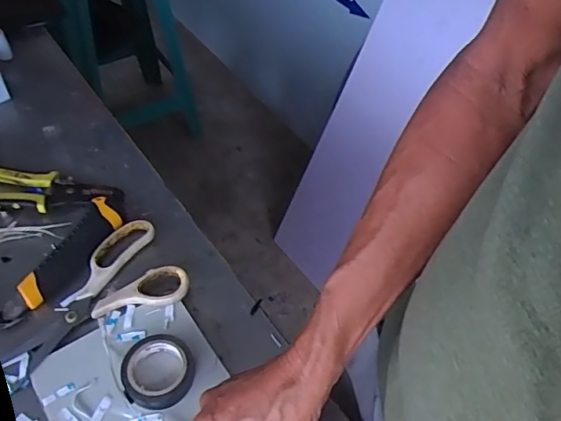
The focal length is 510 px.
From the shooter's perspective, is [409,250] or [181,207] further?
[181,207]

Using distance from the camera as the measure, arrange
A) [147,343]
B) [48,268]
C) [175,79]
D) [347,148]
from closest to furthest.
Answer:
[147,343] < [48,268] < [347,148] < [175,79]

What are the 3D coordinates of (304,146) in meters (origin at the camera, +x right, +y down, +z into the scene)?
(0.079, -0.214, 1.702)

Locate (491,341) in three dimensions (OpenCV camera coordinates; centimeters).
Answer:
(9.6, 5.9, 23.1)

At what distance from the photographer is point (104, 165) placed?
1.985ft

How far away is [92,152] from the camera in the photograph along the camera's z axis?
2.022ft

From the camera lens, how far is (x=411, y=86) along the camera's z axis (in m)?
1.089

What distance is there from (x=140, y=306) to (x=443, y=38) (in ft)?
2.703

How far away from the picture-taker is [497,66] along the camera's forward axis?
1.058ft

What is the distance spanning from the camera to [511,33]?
11.89 inches

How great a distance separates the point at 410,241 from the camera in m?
0.341

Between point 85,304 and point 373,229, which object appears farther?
point 85,304

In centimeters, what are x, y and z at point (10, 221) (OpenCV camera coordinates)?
(-28.0, 1.2, 53.3)

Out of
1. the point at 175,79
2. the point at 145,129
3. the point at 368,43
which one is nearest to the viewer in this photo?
the point at 368,43

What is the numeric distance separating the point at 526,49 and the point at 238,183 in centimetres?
134.5

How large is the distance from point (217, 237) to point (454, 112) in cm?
119.8

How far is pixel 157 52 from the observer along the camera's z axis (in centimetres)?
176.7

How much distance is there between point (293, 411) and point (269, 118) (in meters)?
1.490

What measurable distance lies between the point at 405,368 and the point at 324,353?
2.48 inches

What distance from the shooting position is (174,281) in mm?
501

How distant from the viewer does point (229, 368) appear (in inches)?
17.96

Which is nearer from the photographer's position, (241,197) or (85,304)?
(85,304)

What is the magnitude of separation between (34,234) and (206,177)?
3.656 feet
